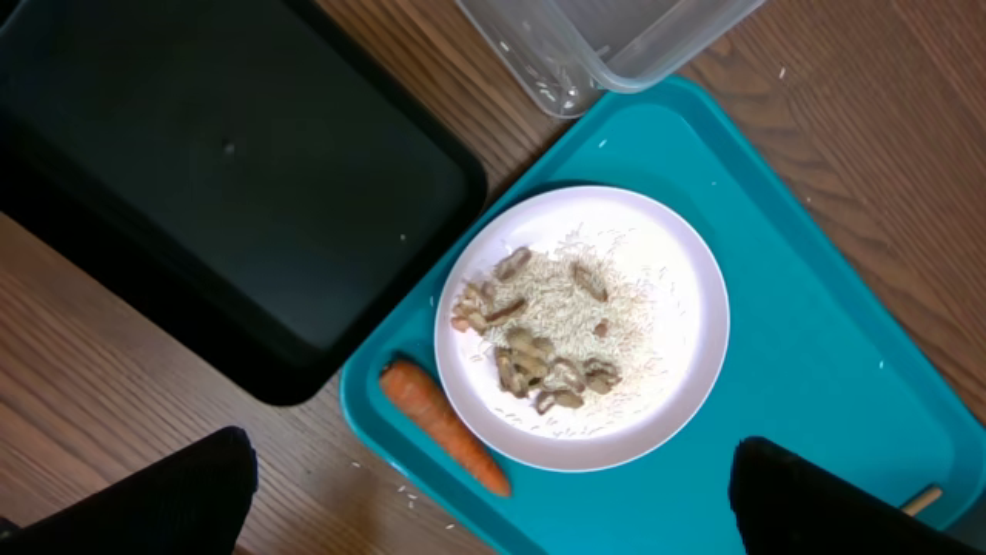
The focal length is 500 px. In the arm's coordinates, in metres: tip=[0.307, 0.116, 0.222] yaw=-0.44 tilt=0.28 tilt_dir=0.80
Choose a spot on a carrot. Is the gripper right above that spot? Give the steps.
Carrot: at (412, 390)
Going straight down, the gripper lands at: (459, 267)
Gap right in the picture ≈ -0.029 m
Gap up in the picture ≈ -0.074 m
Picture right, in the arm's axes = (cos(yaw), sin(yaw)) = (cos(-0.44), sin(-0.44)) = (0.905, -0.426)
Picture up, in the arm's axes = (-sin(yaw), cos(yaw)) = (0.426, 0.905)
Move = gap right × picture right + gap up × picture up = -0.029 × (0.905, -0.426) + (-0.074) × (0.426, 0.905) = (-0.058, -0.055) m
New position = tip + move = (0.307, 0.116) + (-0.058, -0.055) = (0.249, 0.061) m
Distance to move = √((-0.058)² + (-0.055)²) = 0.080 m
Lined up (within 0.02 m)? 0.080 ≥ 0.02, so no
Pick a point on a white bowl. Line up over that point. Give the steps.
White bowl: at (601, 210)
Going straight down, the gripper lands at: (459, 267)
Gap right in the picture ≈ 0.087 m
Gap up in the picture ≈ 0.036 m
Picture right, in the arm's axes = (cos(yaw), sin(yaw)) = (cos(-0.44), sin(-0.44)) = (0.905, -0.426)
Picture up, in the arm's axes = (-sin(yaw), cos(yaw)) = (0.426, 0.905)
Move = gap right × picture right + gap up × picture up = 0.087 × (0.905, -0.426) + 0.036 × (0.426, 0.905) = (0.094, -0.004) m
New position = tip + move = (0.307, 0.116) + (0.094, -0.004) = (0.401, 0.112) m
Distance to move = √(0.094² + (-0.004)²) = 0.094 m
Lined up already (within 0.02 m)? 0.094 ≥ 0.02, so no
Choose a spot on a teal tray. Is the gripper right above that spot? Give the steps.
Teal tray: at (829, 386)
Going straight down, the gripper lands at: (459, 267)
Gap right in the picture ≈ 0.265 m
Gap up in the picture ≈ -0.088 m
Picture right, in the arm's axes = (cos(yaw), sin(yaw)) = (cos(-0.44), sin(-0.44)) = (0.905, -0.426)
Picture up, in the arm's axes = (-sin(yaw), cos(yaw)) = (0.426, 0.905)
Move = gap right × picture right + gap up × picture up = 0.265 × (0.905, -0.426) + (-0.088) × (0.426, 0.905) = (0.202, -0.193) m
New position = tip + move = (0.307, 0.116) + (0.202, -0.193) = (0.509, -0.077) m
Distance to move = √(0.202² + (-0.193)²) = 0.279 m
Lined up (within 0.02 m)? 0.279 ≥ 0.02, so no
